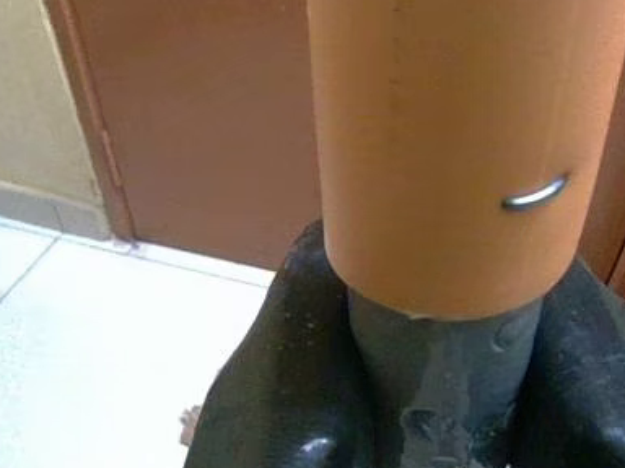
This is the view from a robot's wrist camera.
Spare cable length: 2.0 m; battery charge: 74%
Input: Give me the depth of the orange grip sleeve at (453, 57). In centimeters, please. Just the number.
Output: 5.9
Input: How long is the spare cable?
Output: 2.0 m
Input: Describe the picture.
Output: An orange cylinder with a small metal piece in its side sits over a grey shaft between two shiny black shapes, with a brown door and white tiled floor behind.
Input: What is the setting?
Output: It is indoors, with a white tiled floor and a brown door.
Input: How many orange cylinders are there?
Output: Just one.
